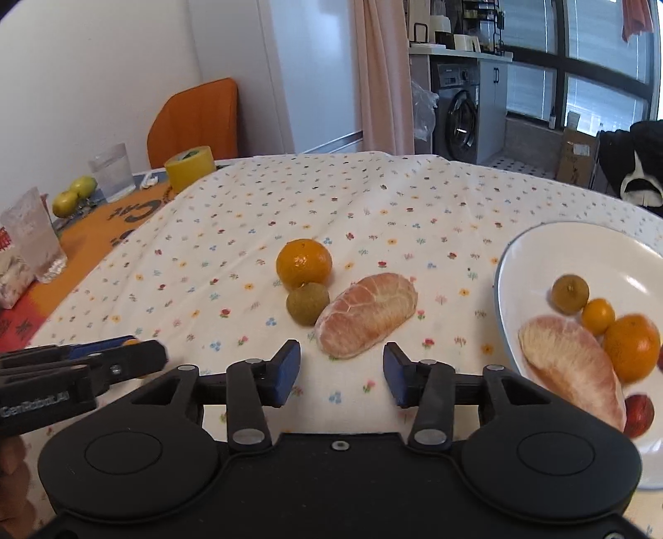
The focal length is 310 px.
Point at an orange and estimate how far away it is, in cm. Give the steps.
Pixel: (305, 261)
Edge pixels: (276, 268), (331, 257)
Apparent size = √((331 - 276)² + (268 - 257)²) = 56 px
Actual size ≈ 3.9 cm
Depth = focal length × actual size / apparent size = 310 × 3.9 / 56 = 21.6 cm
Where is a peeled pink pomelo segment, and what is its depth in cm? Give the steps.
Pixel: (360, 319)
Edge pixels: (322, 350), (406, 279)
Apparent size = √((406 - 322)² + (350 - 279)²) = 110 px
Actual size ≈ 6.5 cm
Depth = focal length × actual size / apparent size = 310 × 6.5 / 110 = 18.3 cm
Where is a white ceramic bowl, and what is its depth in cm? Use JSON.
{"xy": [588, 251], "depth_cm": 18.2}
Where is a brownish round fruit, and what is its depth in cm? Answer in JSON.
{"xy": [569, 294], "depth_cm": 15.6}
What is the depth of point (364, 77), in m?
0.931
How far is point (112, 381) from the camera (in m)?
0.116
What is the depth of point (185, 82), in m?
0.960
